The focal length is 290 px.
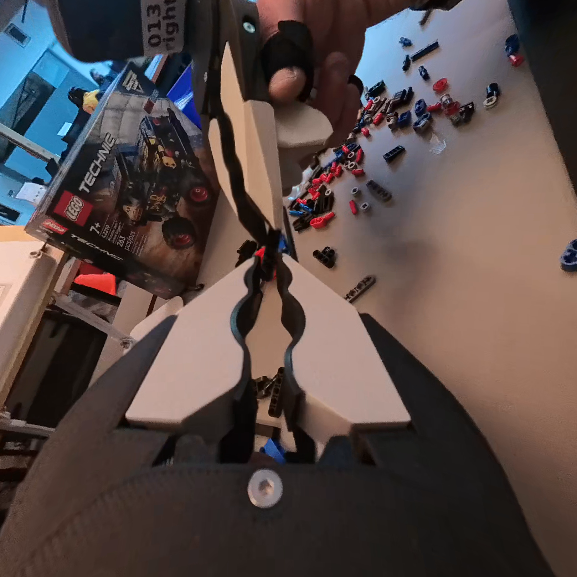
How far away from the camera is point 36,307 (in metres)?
0.288

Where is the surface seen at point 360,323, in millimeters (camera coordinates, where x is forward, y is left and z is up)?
(93, -23, -11)

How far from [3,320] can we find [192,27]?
0.296 meters

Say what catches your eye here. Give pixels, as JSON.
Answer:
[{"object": "small lego assembly", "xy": [261, 254]}]

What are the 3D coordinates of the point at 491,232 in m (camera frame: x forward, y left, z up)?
(0.189, -0.126, 0.035)

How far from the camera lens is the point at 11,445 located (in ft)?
6.945

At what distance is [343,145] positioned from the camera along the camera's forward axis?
0.307m

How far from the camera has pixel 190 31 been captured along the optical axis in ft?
0.626

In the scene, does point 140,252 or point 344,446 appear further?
point 140,252

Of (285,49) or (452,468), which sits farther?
(285,49)

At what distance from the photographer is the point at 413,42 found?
30.8 cm

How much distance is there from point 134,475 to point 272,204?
0.128m

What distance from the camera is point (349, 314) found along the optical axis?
96 millimetres

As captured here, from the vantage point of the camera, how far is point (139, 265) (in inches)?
13.71

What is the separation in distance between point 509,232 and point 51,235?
41.2cm

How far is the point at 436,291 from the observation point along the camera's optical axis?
19.5 centimetres

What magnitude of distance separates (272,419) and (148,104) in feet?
1.415

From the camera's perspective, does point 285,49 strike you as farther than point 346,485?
Yes
